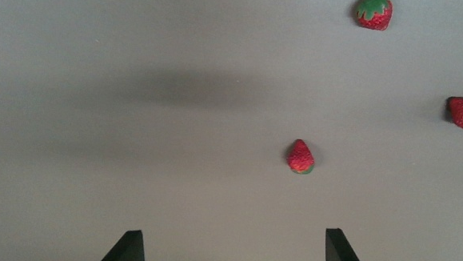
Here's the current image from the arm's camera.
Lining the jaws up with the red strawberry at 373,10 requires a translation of 11.7 centimetres to the right and 14.5 centimetres up.
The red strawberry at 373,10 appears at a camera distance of 27.4 centimetres.
